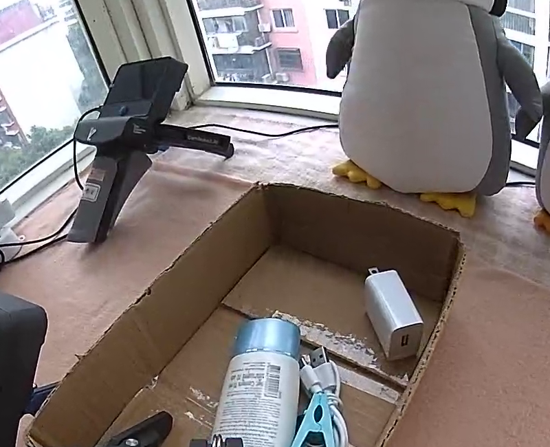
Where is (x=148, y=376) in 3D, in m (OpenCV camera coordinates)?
(-0.087, 0.105, 0.268)

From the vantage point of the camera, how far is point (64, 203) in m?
0.512

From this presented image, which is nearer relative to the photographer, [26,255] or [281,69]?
[26,255]

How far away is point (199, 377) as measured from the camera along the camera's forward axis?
26.9 centimetres

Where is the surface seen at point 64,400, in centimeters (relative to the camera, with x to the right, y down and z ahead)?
(-12.6, 10.2, 21.2)

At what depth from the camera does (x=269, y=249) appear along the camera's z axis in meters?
0.355

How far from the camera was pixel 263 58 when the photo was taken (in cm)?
67.5

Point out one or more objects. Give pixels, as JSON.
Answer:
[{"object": "cardboard box", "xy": [426, 343]}]

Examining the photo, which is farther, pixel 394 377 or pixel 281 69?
pixel 281 69

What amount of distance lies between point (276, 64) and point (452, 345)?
0.544 meters

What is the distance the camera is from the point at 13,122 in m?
0.557

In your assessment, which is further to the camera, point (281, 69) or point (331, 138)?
point (281, 69)

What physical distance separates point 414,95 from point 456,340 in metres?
0.203

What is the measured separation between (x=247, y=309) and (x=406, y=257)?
124mm

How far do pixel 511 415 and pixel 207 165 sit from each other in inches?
16.08

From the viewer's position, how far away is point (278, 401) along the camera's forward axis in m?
0.217

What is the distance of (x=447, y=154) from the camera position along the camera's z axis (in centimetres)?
35.6

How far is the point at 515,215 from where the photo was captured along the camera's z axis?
361 mm
